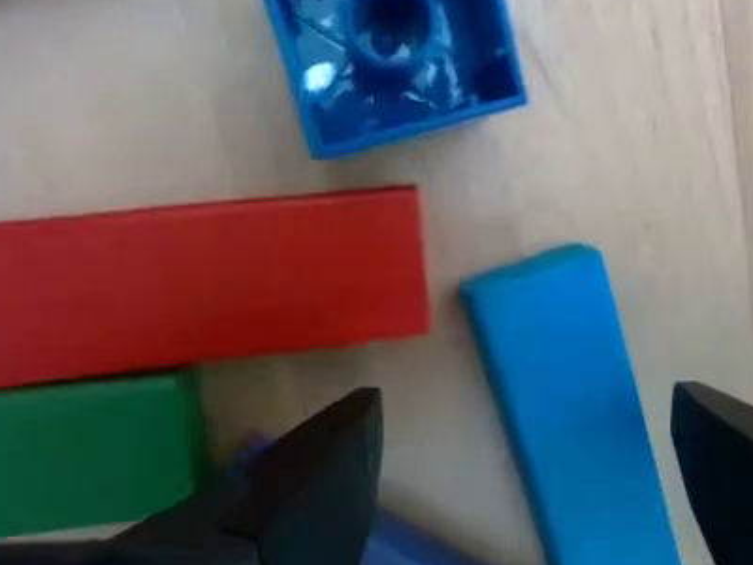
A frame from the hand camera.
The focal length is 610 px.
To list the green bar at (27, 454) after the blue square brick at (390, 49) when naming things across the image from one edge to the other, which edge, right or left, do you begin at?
Right
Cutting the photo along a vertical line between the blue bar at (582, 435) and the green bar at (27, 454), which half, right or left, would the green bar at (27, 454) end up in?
Left
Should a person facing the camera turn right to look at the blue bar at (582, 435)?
No
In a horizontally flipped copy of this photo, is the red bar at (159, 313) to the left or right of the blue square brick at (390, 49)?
Right
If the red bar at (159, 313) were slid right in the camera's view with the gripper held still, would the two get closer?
Yes
